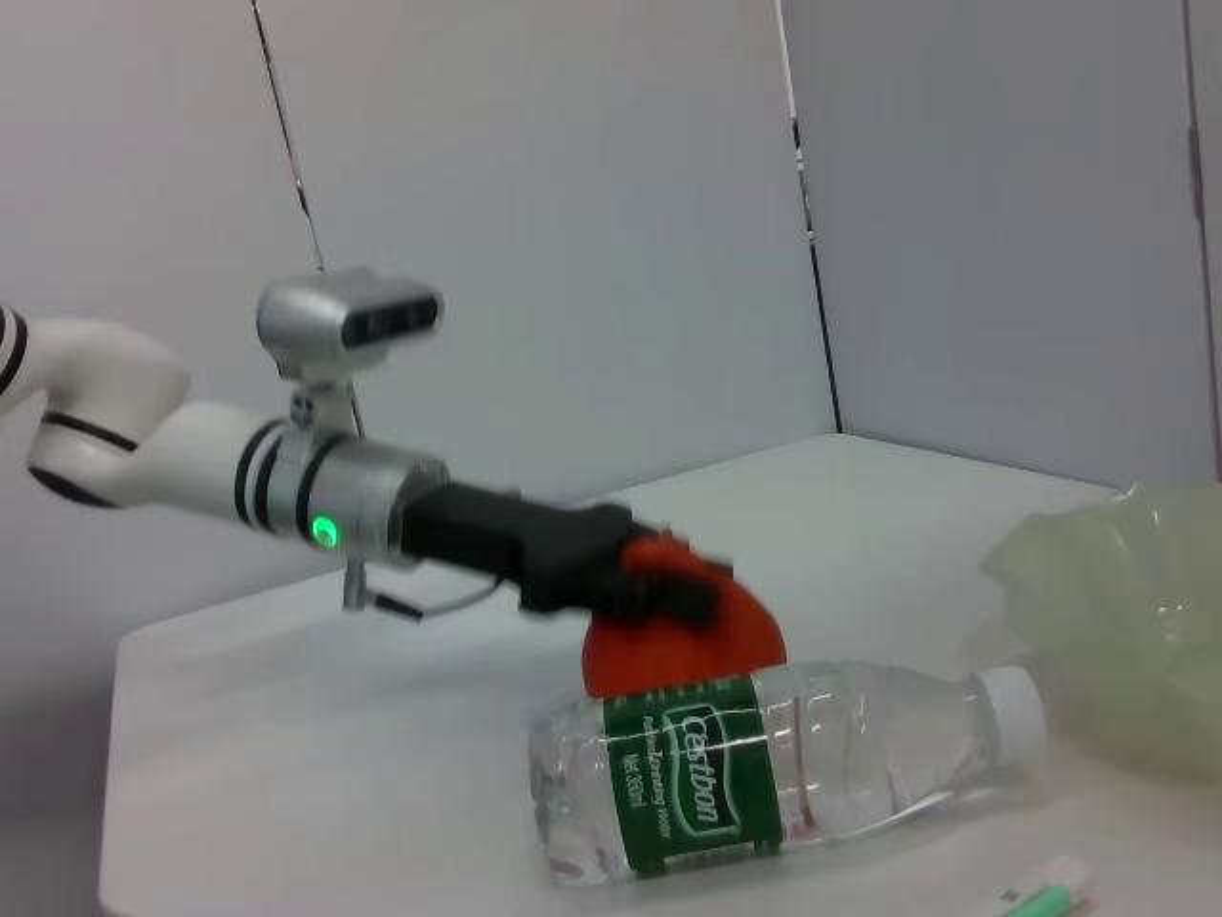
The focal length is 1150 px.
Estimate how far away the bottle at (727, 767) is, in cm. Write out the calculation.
True span ≈ 18.2 cm
Edges: (535, 802), (1041, 712)
Span in the image = √((1041 − 535)² + (802 − 712)²) = 514 px
Depth = focal length × true span ÷ span in the image = 1150 × 18.2 ÷ 514 = 40.7 cm
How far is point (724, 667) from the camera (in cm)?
48.2
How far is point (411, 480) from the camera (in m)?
0.537
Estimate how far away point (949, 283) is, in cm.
81.6
